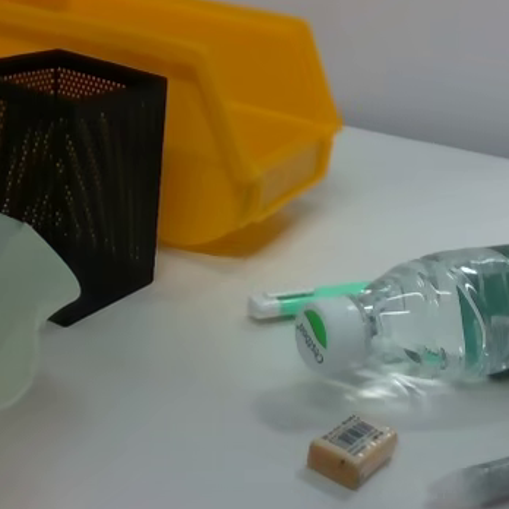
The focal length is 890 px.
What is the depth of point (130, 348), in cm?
41.6
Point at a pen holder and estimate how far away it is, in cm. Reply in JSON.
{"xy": [59, 129], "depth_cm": 38.1}
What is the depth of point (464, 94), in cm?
80.7
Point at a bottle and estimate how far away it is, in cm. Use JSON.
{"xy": [461, 313], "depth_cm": 38.1}
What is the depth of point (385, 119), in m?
0.834
